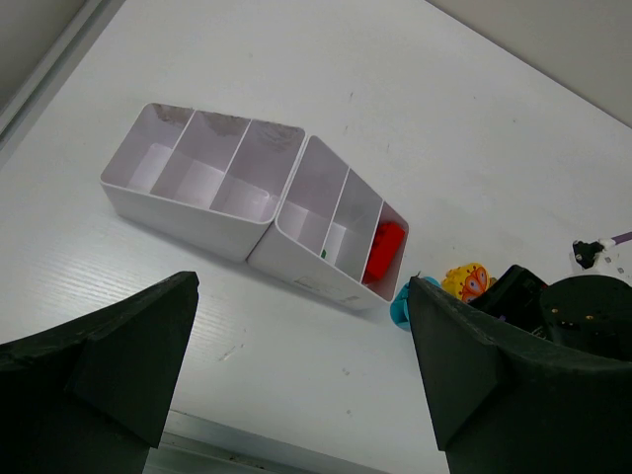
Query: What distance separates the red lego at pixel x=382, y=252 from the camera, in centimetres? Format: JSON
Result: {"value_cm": 39.6}
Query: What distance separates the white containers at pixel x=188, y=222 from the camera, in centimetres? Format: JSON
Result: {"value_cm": 34.0}
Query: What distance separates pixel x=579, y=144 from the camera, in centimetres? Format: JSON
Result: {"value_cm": 68.0}
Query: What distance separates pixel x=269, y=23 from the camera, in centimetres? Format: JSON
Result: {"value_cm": 51.7}
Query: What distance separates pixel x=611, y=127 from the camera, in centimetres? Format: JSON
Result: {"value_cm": 73.1}
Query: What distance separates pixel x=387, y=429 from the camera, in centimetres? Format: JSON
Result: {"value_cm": 41.6}
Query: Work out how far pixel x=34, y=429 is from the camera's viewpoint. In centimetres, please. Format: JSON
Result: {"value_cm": 6.6}
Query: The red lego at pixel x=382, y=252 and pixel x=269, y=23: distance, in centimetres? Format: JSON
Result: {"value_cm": 35.2}
